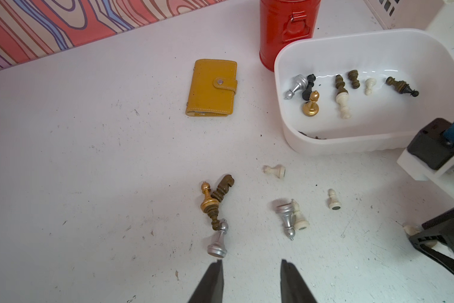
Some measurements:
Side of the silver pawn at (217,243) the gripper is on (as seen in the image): right
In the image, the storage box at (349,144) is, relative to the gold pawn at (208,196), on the right.
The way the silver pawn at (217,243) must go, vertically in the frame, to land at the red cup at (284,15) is up.
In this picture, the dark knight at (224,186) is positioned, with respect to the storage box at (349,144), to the left.
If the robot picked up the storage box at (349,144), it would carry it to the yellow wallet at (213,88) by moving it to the left in the frame.
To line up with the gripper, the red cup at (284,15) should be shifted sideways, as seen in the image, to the left.
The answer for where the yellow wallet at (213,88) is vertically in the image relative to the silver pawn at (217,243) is up.
